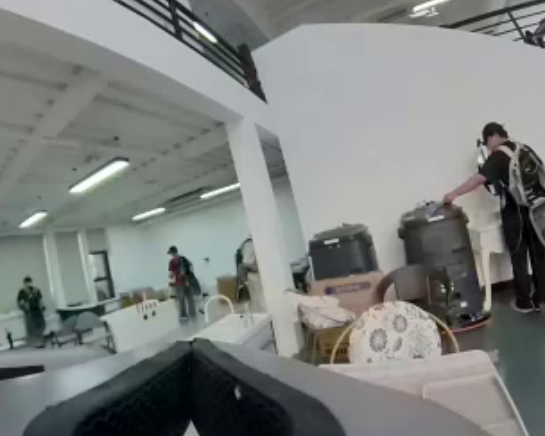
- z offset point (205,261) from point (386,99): 9.0 feet
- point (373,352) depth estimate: 3.9 feet
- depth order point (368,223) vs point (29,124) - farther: point (368,223)
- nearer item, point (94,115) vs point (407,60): point (94,115)
